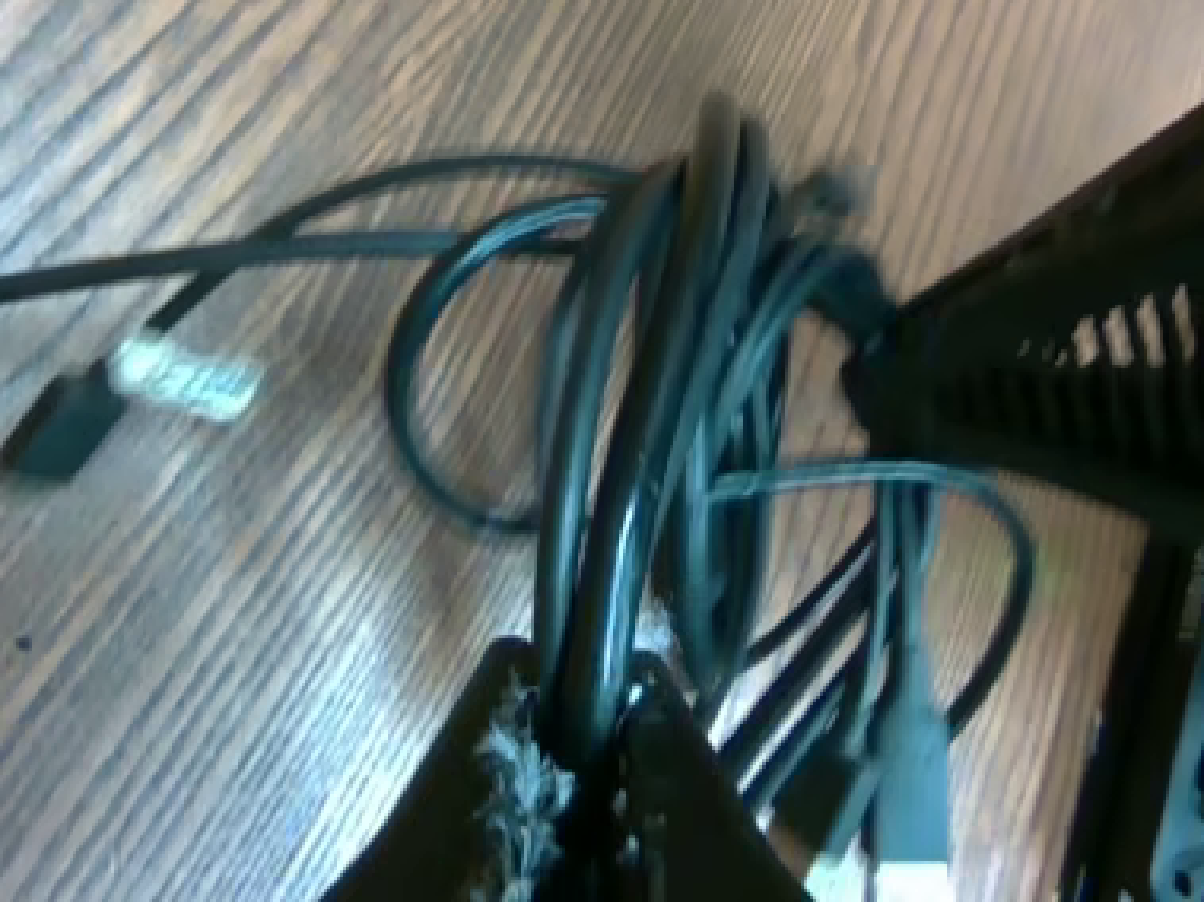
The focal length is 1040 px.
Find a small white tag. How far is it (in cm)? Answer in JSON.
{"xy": [198, 382], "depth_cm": 19.3}
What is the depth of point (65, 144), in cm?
18.5
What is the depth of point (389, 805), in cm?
20.6
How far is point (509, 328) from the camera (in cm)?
23.3
